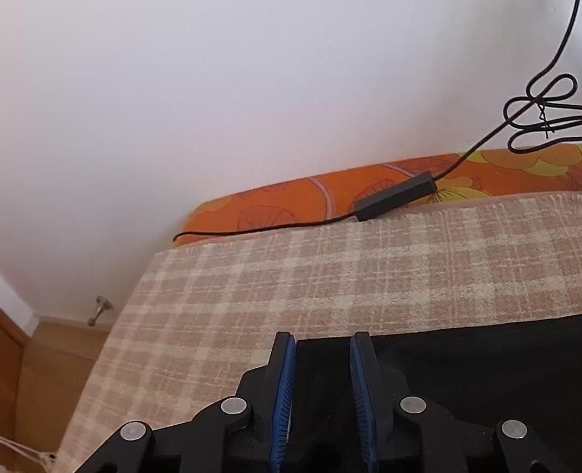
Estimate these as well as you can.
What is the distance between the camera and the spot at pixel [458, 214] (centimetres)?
22.3 cm
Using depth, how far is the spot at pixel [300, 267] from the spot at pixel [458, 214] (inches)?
5.0 in
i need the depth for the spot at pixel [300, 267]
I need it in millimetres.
251 mm
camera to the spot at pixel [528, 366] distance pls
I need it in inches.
4.7 in
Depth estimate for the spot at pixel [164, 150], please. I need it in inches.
15.2 in
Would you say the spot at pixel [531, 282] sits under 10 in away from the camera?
yes
